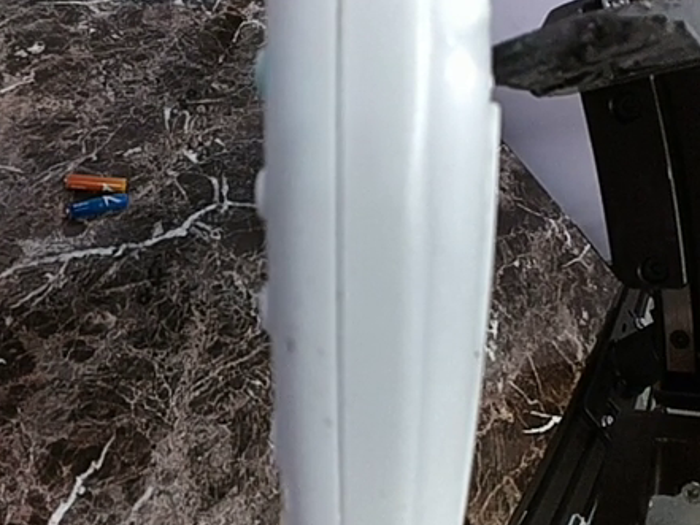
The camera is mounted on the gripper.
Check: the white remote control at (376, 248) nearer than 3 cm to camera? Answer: No.
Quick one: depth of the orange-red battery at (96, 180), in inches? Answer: It's 13.4 in away.
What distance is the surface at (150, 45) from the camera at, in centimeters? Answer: The camera is 43.4 cm from the surface at (150, 45).
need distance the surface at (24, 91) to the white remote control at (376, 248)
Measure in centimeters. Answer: roughly 41.4 cm
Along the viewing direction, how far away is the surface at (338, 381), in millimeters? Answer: I'd estimate 45 mm.
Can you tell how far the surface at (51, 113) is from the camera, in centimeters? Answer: Approximately 35.3 cm.
